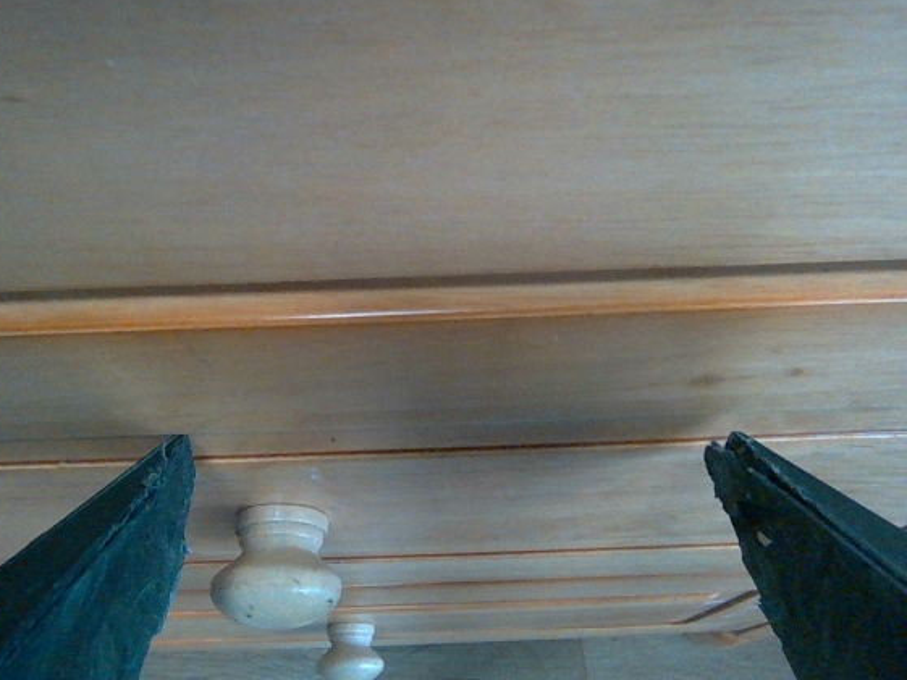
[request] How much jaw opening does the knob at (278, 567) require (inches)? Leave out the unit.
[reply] 0.8
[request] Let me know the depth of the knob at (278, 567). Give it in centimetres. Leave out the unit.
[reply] 11.4
